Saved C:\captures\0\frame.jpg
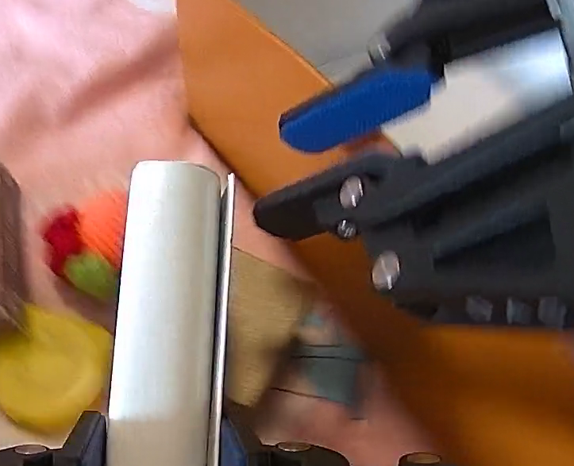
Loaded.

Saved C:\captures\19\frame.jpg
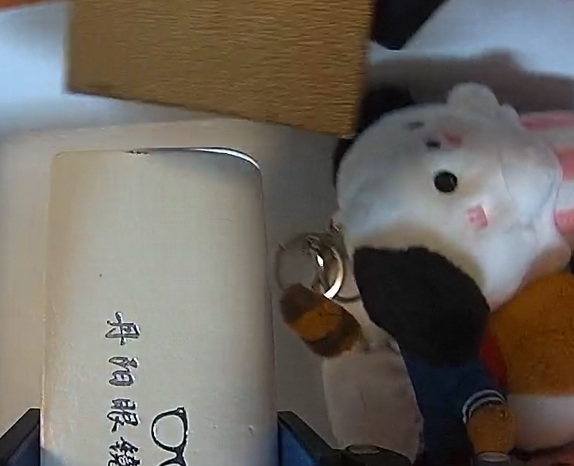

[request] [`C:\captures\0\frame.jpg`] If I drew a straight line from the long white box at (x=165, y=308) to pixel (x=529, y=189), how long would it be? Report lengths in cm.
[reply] 8.6 cm
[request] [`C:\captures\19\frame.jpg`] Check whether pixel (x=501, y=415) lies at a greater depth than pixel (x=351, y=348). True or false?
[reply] false
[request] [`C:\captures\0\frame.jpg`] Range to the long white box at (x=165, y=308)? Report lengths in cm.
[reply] 13.5 cm
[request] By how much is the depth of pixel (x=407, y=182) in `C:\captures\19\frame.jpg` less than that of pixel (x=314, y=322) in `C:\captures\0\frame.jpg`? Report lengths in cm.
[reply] 12.2 cm
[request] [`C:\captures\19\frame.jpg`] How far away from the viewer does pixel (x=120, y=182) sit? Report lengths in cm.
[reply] 14.0 cm
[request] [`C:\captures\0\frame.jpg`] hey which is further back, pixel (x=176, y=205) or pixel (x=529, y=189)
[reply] pixel (x=176, y=205)
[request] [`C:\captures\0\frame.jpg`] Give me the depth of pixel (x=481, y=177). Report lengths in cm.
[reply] 12.9 cm
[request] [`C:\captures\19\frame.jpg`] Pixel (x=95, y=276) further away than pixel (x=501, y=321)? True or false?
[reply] false
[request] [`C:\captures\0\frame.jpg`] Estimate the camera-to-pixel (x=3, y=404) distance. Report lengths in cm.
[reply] 21.5 cm
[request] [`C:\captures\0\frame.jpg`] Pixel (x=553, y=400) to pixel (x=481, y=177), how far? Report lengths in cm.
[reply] 9.4 cm
